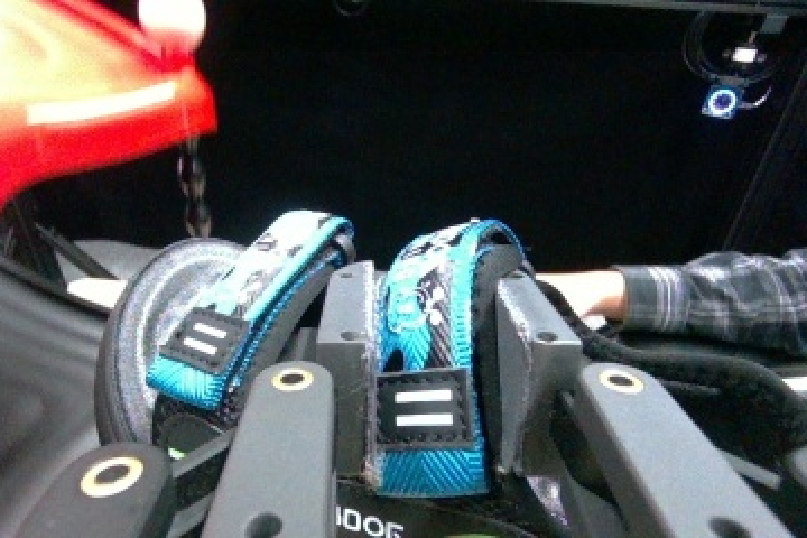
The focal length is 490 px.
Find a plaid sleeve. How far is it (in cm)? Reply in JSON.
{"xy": [774, 303], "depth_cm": 45.2}
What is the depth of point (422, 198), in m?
1.486
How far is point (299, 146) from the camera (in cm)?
144.5
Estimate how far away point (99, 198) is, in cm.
149.8
